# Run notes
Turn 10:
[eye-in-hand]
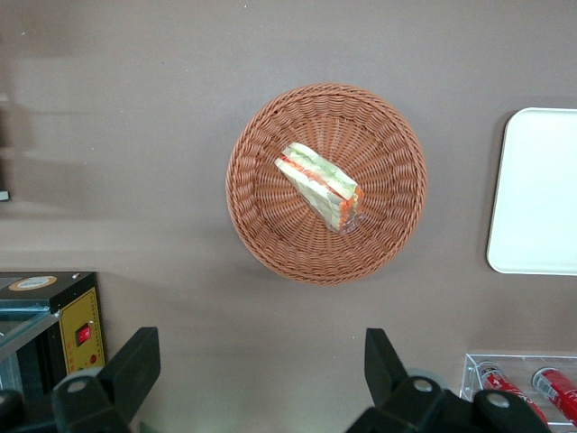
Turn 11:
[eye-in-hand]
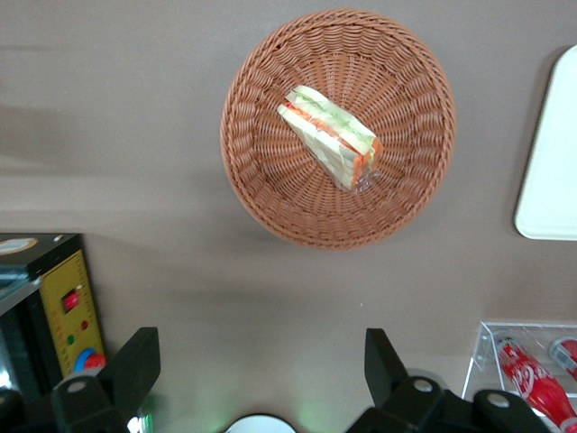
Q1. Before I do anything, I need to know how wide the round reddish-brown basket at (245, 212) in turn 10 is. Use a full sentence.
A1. Measured across, the round reddish-brown basket at (245, 212) in turn 10 comes to 28.9 cm.

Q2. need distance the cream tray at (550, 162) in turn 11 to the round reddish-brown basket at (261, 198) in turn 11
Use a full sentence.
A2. The cream tray at (550, 162) in turn 11 and the round reddish-brown basket at (261, 198) in turn 11 sit about 41.0 cm from each other.

